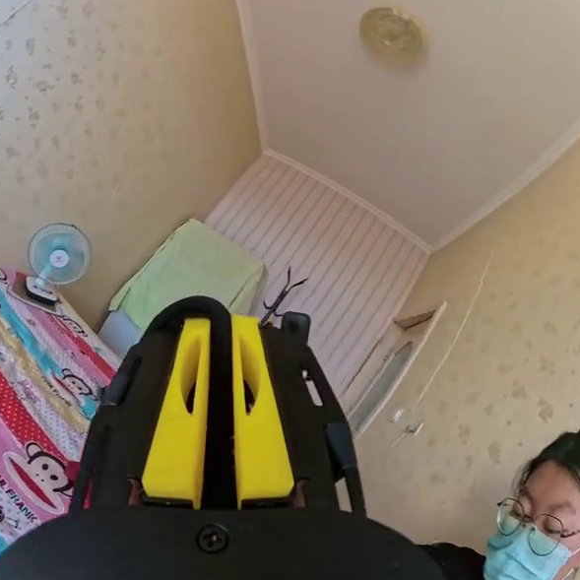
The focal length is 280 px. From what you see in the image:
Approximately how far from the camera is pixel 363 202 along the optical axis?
2.922m

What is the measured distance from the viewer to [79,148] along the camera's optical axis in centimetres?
115.7

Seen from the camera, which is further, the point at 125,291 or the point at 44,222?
the point at 125,291

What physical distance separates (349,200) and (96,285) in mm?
2566

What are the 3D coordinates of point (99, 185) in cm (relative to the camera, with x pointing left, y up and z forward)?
(115.9, 71.2, 143.2)

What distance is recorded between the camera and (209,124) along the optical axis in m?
2.027

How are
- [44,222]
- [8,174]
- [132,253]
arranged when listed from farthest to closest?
[132,253] > [44,222] > [8,174]

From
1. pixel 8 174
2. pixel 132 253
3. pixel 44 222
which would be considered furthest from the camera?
pixel 132 253

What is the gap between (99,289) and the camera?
6.188 feet

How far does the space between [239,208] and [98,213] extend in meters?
1.487

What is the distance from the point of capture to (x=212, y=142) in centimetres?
218.4

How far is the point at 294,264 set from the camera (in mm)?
2691

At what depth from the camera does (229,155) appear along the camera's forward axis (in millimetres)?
2513

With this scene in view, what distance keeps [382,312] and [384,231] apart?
33.07 inches

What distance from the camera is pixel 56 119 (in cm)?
93.7

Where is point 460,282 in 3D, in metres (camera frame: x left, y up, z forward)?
(-1.254, 0.087, 1.881)

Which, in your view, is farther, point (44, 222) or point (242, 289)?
point (242, 289)

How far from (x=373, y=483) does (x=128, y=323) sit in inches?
85.69

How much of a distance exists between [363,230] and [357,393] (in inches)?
62.88

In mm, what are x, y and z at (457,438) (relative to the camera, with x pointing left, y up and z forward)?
(-716, -561, 940)

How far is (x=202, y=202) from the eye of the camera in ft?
8.400

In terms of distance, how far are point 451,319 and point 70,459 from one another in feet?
6.693

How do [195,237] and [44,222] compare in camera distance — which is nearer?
[44,222]
